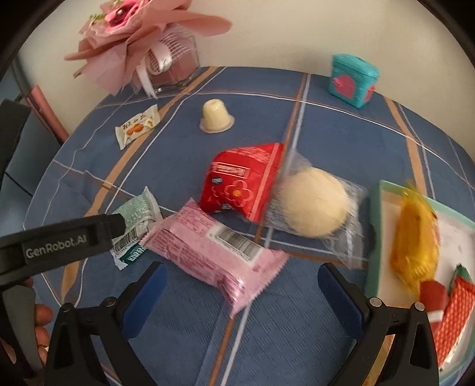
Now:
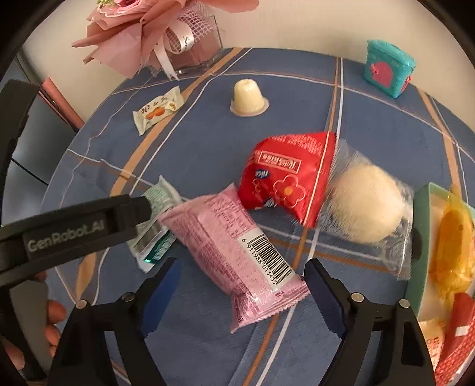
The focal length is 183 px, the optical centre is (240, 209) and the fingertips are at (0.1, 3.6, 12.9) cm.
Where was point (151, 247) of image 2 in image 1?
[126, 250]
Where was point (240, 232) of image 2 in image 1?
[206, 230]
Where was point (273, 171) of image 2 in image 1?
[226, 178]
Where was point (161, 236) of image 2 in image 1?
[135, 242]
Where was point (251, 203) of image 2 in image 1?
[211, 206]
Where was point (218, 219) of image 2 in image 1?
[186, 226]
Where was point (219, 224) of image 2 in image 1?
[188, 229]
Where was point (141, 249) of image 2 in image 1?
[118, 249]
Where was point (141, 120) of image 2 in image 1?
[122, 136]
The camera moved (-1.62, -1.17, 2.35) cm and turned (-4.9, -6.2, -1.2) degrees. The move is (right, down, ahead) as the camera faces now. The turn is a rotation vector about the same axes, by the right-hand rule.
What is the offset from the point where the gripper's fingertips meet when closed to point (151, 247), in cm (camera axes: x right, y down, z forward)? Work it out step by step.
Same point in image 1: (126, 250)
Lens distortion: too large to triangulate
Estimated depth ~ 13.2 cm
Right of the camera ~ -7.1 cm
Down from the camera ~ 3.1 cm
From the fingertips = (right, down, depth) - fingertips = (-7.1, 3.1, 13.2) - (0.1, 3.6, 12.9) = (-7.2, -0.5, 0.3) cm
Between the fingers? no
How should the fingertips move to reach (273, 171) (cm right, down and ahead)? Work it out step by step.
Same point in image 1: (226, 178)
Lens distortion: small
Corrected for the turn = (226, 178) rotated by (4.9, 6.2, 1.2) degrees = (247, 162)
Shift in x = 247 - 273 = -26 px
Pixels from centre = 247 - 240 = 7 px
Depth = (focal length * move right - pixels from centre * move ahead) / shift = (183 * (-1.62) - 7 * 2.35) / (-26) = (-296.46 - 16.45) / (-26) = -312.91 / (-26) = 12.0 cm
Right of the camera = (x - centre x) * depth / focal length = (273 - 240) * 12.0 / 183 = 2.2 cm
Down from the camera = (y - centre y) * depth / focal length = (171 - 209) * 12.0 / 183 = -2.5 cm
From the fingertips = (right, down, depth) - fingertips = (2.2, -2.5, 12.0) - (0.1, 3.6, 12.9) = (2.1, -6.1, -0.9) cm
Between the fingers? no
